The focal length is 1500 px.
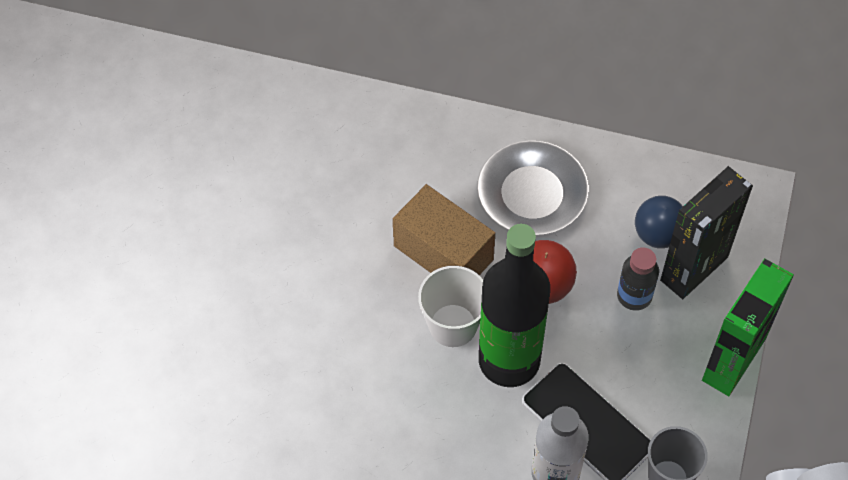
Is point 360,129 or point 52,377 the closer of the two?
point 52,377

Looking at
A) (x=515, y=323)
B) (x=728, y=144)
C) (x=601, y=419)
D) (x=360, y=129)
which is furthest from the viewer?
(x=728, y=144)

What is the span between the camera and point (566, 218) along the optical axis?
6.269 feet

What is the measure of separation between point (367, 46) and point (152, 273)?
4.310 ft

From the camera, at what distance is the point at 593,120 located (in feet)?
9.88

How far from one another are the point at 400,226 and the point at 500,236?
14.4 cm

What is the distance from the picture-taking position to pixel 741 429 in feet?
5.85

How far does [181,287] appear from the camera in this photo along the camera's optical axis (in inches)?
74.11

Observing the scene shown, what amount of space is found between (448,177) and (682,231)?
345mm

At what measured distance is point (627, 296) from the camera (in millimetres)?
1838

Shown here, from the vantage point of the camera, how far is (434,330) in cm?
179.9

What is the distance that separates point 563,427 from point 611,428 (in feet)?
0.57

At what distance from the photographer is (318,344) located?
72.51 inches

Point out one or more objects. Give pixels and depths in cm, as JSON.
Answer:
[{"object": "cup", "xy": [676, 455], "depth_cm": 174.4}, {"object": "box", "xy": [746, 326], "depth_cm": 166.2}]

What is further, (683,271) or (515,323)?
(683,271)

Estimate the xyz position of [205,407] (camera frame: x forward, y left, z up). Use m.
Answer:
(1.802, 0.262, -0.201)

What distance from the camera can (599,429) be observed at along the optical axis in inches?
69.86

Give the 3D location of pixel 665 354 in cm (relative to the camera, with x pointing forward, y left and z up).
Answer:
(183.1, -29.4, -14.0)
